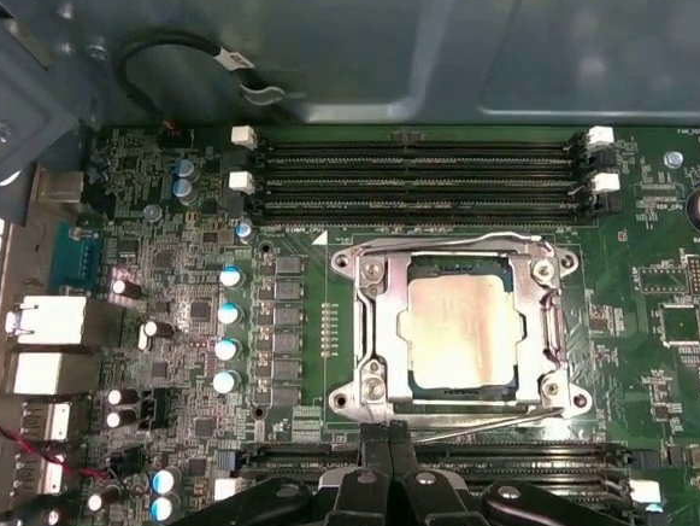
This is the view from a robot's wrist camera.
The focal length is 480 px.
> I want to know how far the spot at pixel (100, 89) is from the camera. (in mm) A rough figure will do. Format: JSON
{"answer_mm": 173}
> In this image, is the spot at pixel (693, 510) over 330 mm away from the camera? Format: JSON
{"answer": false}
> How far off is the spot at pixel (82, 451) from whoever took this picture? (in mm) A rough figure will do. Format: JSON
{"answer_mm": 183}
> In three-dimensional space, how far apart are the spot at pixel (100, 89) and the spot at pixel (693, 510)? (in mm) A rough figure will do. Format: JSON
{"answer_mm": 271}
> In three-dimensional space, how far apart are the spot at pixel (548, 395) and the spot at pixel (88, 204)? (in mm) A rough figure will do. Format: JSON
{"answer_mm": 192}
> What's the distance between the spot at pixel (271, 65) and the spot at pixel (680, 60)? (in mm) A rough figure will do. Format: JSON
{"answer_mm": 150}
